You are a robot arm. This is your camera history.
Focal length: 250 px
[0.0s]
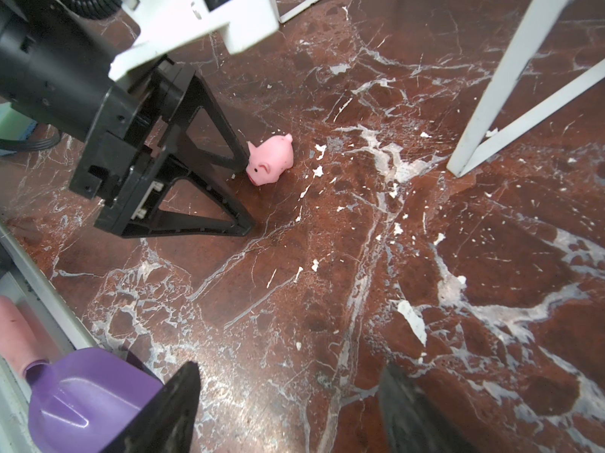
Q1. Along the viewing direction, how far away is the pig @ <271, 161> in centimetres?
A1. 22.4 cm

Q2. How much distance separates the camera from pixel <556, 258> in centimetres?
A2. 17.6 cm

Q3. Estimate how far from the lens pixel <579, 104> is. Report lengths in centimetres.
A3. 21.6 cm

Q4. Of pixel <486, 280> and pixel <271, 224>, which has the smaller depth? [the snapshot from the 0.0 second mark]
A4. pixel <486, 280>

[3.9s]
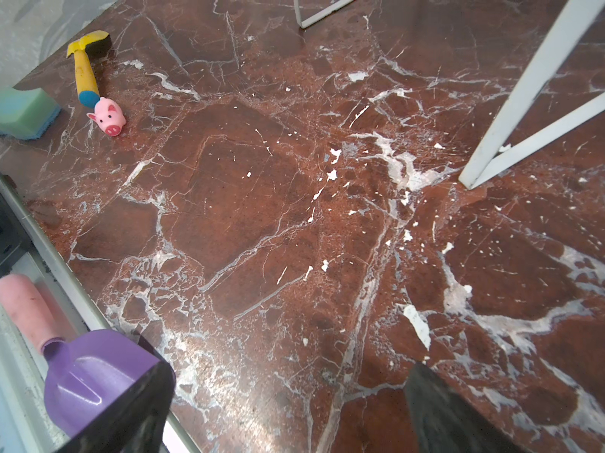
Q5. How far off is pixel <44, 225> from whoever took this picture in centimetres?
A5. 27.5 cm

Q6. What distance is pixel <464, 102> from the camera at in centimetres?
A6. 25.0 cm

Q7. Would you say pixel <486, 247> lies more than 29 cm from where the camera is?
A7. no

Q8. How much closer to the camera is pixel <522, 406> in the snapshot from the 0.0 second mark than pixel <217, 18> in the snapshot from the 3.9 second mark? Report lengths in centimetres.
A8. 24.1 cm

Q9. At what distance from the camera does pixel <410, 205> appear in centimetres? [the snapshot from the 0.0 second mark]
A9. 20.6 cm

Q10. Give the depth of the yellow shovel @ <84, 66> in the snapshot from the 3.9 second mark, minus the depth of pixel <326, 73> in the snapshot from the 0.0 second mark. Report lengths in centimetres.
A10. 7.5 cm

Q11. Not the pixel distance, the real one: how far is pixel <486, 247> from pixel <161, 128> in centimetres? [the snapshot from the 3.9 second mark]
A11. 35.5 cm

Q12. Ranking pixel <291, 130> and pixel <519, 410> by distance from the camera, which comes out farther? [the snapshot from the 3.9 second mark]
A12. pixel <291, 130>

